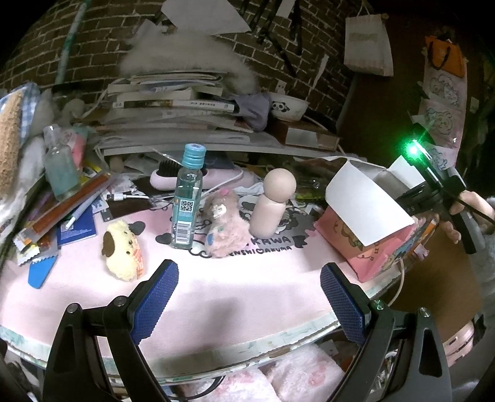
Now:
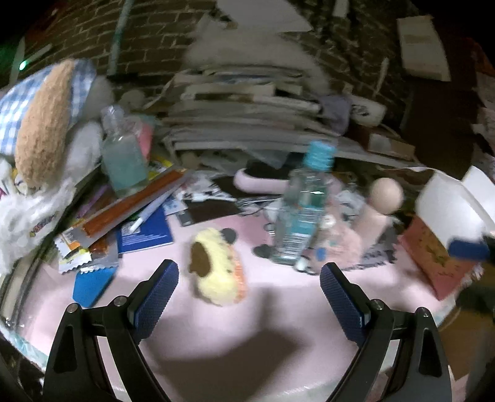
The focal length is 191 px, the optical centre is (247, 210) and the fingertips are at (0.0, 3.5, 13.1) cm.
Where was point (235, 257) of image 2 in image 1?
[135, 242]
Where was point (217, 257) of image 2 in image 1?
[120, 242]
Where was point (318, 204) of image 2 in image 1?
[190, 196]
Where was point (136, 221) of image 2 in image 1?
[70, 220]
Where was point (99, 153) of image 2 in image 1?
[42, 165]
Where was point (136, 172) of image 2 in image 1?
[70, 179]
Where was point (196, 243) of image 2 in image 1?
[106, 232]
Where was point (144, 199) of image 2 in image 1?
[76, 201]
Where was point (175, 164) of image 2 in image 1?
[104, 168]
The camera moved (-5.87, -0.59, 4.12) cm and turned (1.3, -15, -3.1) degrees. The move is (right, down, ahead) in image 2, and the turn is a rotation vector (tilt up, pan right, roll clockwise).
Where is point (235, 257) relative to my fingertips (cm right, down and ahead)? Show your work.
In image 1: (135, 242)
Lens distortion: too large to triangulate
Depth by eye ≈ 15.4 cm
Right of the camera = (x − centre x) × depth / focal length = (235 − 247) × 15.4 / 191 = -1.0 cm
Down from the camera = (y − centre y) × depth / focal length = (257 − 210) × 15.4 / 191 = 3.8 cm
Offset = (right, down, depth) − fingertips = (-1.0, 3.8, 15.4) − (0.0, 3.5, 13.1) = (-1.0, 0.3, 2.3) cm
Between the fingers? no
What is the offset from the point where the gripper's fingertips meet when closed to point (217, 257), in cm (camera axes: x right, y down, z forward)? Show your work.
In image 1: (120, 242)
Lens distortion: too large to triangulate
Depth by eye ≈ 13.7 cm
Right of the camera = (x − centre x) × depth / focal length = (217 − 247) × 13.7 / 191 = -2.2 cm
Down from the camera = (y − centre y) × depth / focal length = (257 − 210) × 13.7 / 191 = 3.4 cm
Offset = (right, down, depth) − fingertips = (-2.2, 3.4, 13.7) − (0.0, 3.5, 13.1) = (-2.2, -0.1, 0.6) cm
Between the fingers? maybe
